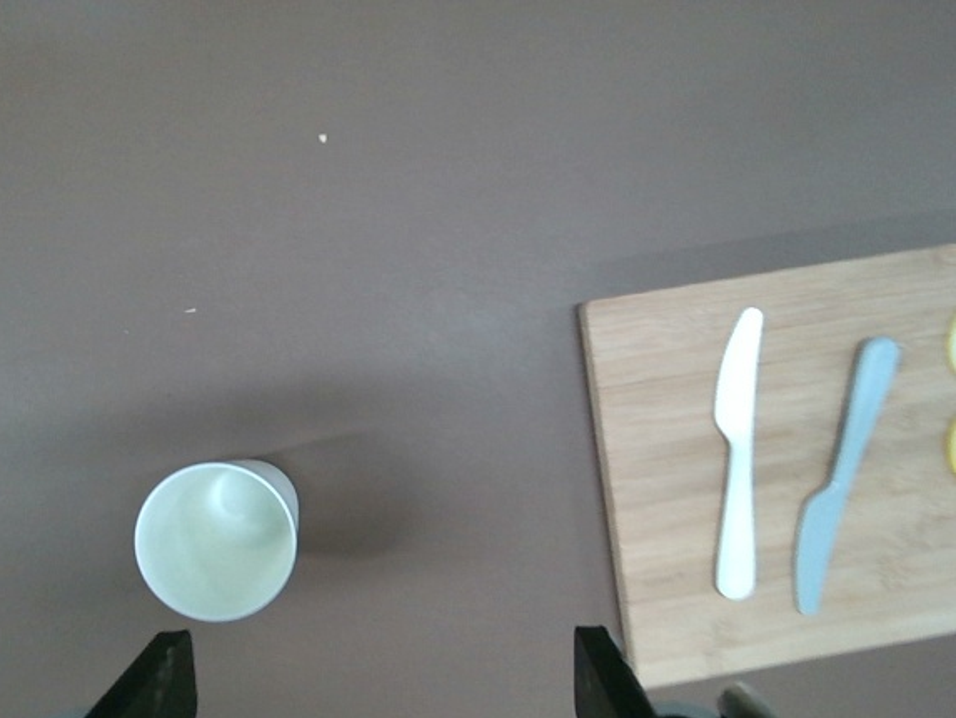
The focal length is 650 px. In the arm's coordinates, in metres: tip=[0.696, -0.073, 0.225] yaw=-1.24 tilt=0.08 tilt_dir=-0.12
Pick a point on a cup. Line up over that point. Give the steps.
Cup: at (219, 521)
Spot straight below the gripper: (391, 486)
Gap right in the picture ≈ -0.102 m
Gap up in the picture ≈ -0.018 m
Picture right, in the arm's axes = (cos(yaw), sin(yaw)) = (cos(-1.24), sin(-1.24)) = (0.325, -0.946)
Picture up, in the arm's axes = (-sin(yaw), cos(yaw)) = (0.946, 0.325)
Move = gap right × picture right + gap up × picture up = -0.102 × (0.325, -0.946) + (-0.018) × (0.946, 0.325) = (-0.050, 0.091) m
New position = tip + move = (0.696, -0.073) + (-0.050, 0.091) = (0.646, 0.018) m
Length of the move = √((-0.050)² + 0.091²) = 0.104 m
Lined up before moving (within 0.02 m)? 0.104 ≥ 0.02, so no
